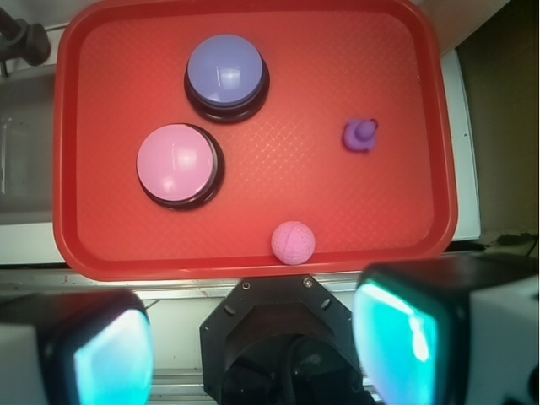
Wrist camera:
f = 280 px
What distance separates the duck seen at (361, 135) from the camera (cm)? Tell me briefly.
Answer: The z-distance from the camera to the duck seen at (361, 135) is 26.7 cm.
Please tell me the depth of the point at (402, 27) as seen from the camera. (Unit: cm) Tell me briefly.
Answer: The point at (402, 27) lies at roughly 29.5 cm from the camera.
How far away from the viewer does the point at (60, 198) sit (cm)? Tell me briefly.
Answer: In camera coordinates, the point at (60, 198) has a depth of 26.1 cm.
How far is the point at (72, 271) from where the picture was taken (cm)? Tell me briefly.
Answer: From where the picture was taken, the point at (72, 271) is about 27.5 cm away.
